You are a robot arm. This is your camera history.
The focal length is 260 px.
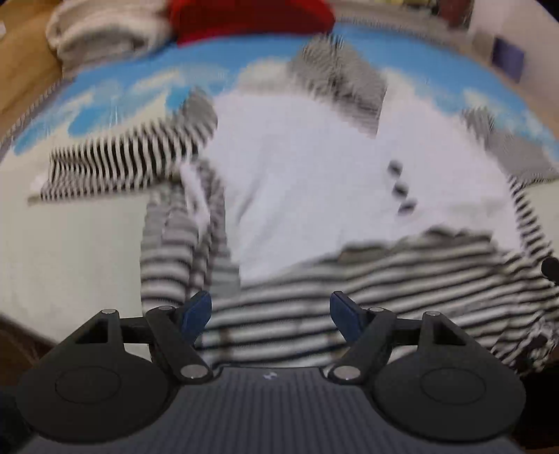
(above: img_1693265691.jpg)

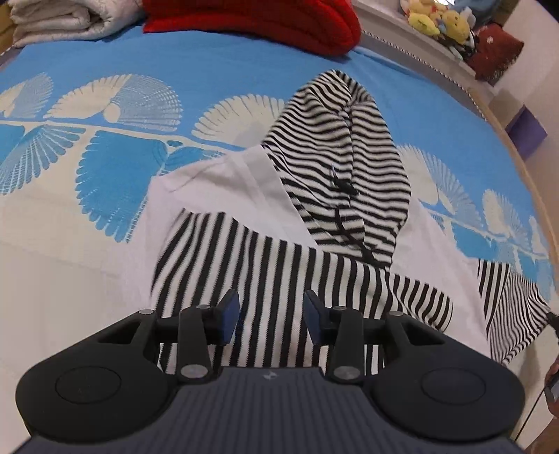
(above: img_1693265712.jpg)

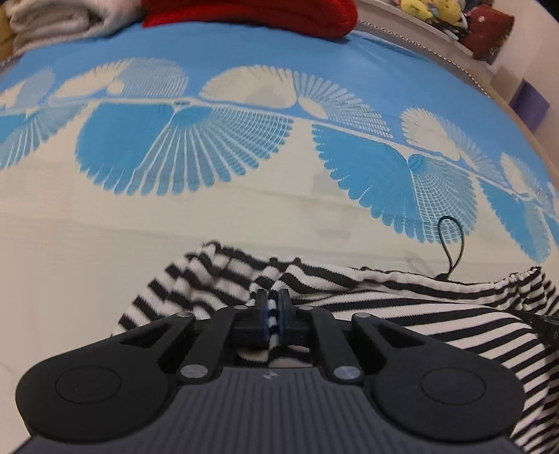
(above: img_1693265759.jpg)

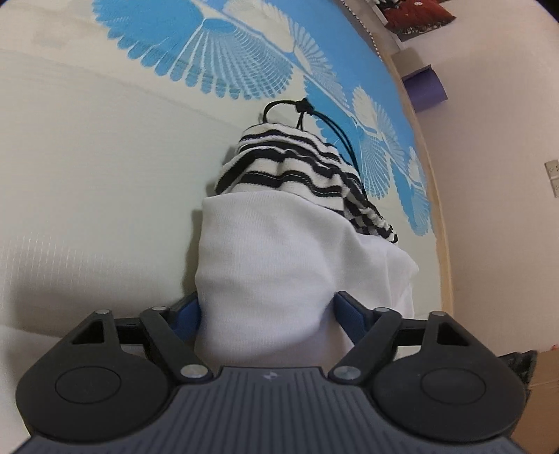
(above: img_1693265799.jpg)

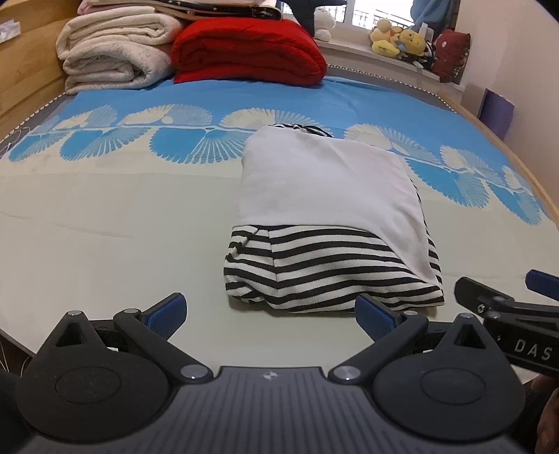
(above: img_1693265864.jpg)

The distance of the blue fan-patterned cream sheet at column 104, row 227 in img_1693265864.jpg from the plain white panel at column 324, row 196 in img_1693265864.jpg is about 0.31 m.
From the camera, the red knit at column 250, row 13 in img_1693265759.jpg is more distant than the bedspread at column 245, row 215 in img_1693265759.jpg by 0.28 m.
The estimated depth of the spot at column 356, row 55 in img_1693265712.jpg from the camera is 0.62 m.
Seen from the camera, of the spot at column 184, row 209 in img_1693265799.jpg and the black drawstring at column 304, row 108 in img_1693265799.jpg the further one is the black drawstring at column 304, row 108 in img_1693265799.jpg.
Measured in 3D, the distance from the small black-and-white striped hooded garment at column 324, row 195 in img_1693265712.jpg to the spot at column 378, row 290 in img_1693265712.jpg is 0.14 m.
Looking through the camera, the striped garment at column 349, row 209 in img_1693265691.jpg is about 0.26 m away.
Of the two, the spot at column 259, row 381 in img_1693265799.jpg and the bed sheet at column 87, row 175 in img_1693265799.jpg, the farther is the bed sheet at column 87, row 175 in img_1693265799.jpg.
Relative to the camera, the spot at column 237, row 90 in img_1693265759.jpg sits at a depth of 0.27 m.
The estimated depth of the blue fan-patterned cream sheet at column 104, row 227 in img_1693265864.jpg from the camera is 0.33 m.
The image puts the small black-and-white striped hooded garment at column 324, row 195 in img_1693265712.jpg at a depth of 0.33 m.
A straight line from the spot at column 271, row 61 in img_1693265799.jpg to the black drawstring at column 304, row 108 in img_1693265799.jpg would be 0.07 m long.
